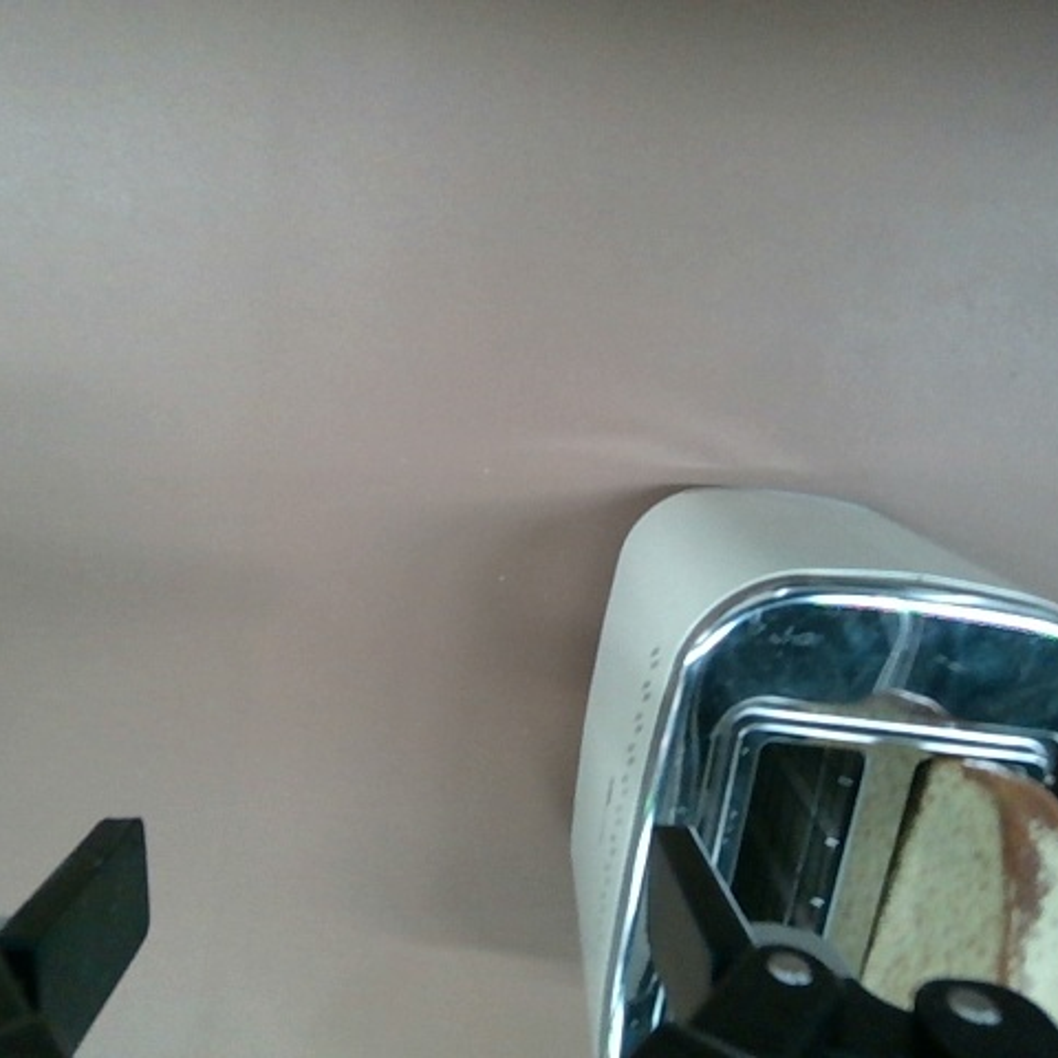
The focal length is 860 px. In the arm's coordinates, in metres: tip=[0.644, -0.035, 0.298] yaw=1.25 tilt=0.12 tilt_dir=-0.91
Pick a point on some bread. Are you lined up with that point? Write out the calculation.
Bread: at (981, 898)
Spot straight below the gripper: (472, 525)
Error right in the image ≈ 0.155 m
Error up in the image ≈ -0.062 m
Image right, in the arm's axes = (cos(yaw), sin(yaw)) = (cos(1.25), sin(1.25)) = (0.315, 0.949)
Image up, in the arm's axes = (-sin(yaw), cos(yaw)) = (-0.949, 0.315)
Move = error right × image right + error up × image up = 0.155 × (0.315, 0.949) + (-0.062) × (-0.949, 0.315) = (0.108, 0.128) m
Goal = tip + move = (0.644, -0.035) + (0.108, 0.128) = (0.752, 0.093) m
Length of the move = √(0.108² + 0.128²) = 0.167 m
Lined up (within 0.02 m)? 0.167 ≥ 0.02, so no
